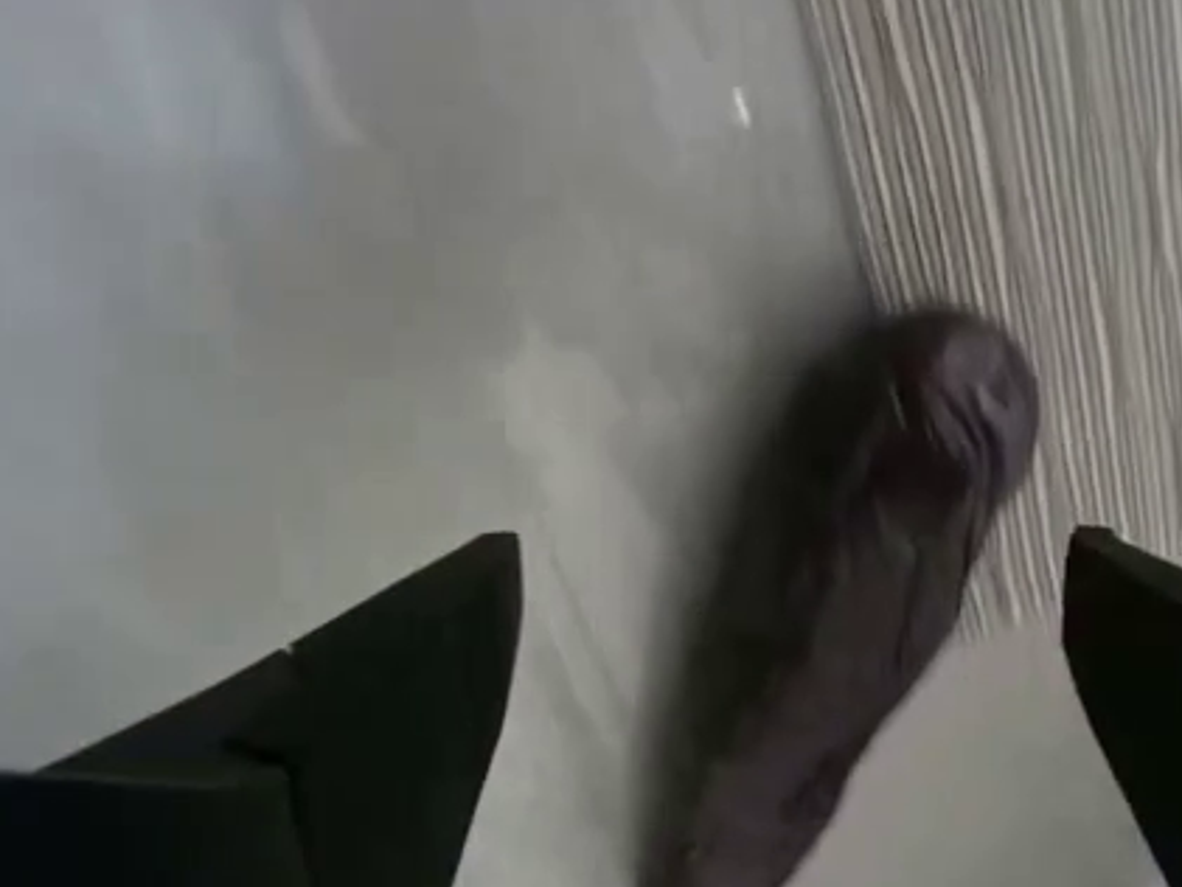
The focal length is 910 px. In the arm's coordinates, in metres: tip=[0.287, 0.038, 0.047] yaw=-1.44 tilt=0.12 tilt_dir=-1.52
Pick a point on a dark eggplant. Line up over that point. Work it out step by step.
Dark eggplant: pixel (857, 588)
Spot straight below the gripper: (748, 427)
Error right in the picture ≈ 0.014 m
Error up in the picture ≈ -0.017 m
Picture right, in the arm's axes = (cos(yaw), sin(yaw)) = (cos(-1.44), sin(-1.44)) = (0.130, -0.991)
Picture up, in the arm's axes = (-sin(yaw), cos(yaw)) = (0.991, 0.130)
Move = error right · picture right + error up · picture up = 0.014 · (0.130, -0.991) + (-0.017) · (0.991, 0.130) = (-0.015, -0.016) m
New position = tip + move = (0.287, 0.038) + (-0.015, -0.016) = (0.272, 0.022) m
Length of the move = √((-0.015)² + (-0.016)²) = 0.022 m
Lined up to begin with (within 0.02 m)? 0.022 ≥ 0.02, so no
